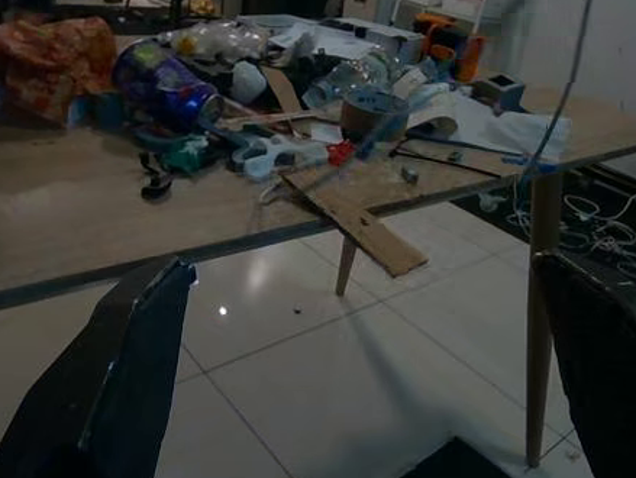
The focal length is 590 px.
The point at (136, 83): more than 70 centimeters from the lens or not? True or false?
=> false
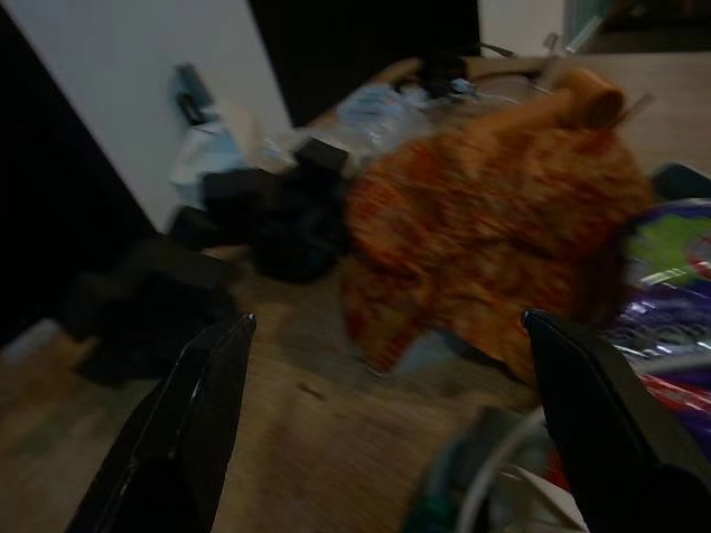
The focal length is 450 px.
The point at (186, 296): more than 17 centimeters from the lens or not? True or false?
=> true
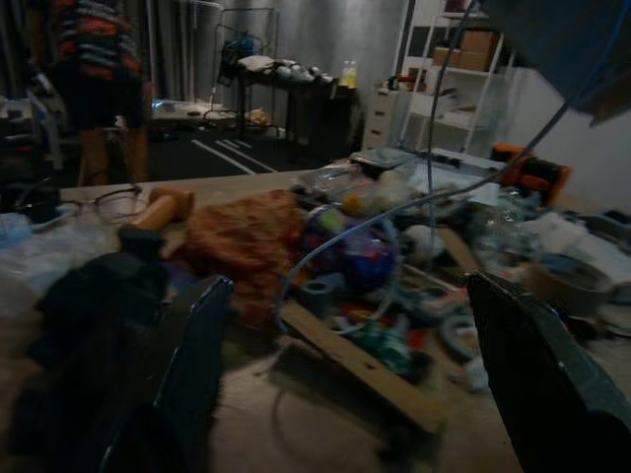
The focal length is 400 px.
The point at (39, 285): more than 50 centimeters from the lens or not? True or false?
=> false
